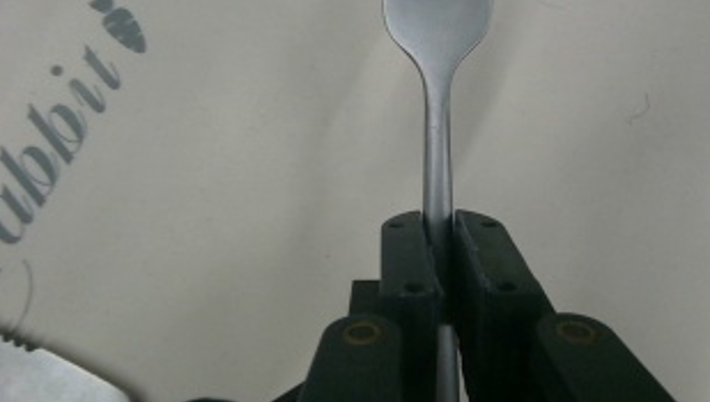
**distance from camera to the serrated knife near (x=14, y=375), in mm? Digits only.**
133

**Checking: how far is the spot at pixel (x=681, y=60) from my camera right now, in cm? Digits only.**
15.6

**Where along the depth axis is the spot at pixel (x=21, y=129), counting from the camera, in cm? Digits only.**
14.2

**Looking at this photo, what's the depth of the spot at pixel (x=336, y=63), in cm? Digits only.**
15.0

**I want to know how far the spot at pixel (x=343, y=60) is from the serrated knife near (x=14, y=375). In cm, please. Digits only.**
12.2

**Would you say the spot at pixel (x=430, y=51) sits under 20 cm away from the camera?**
Yes.

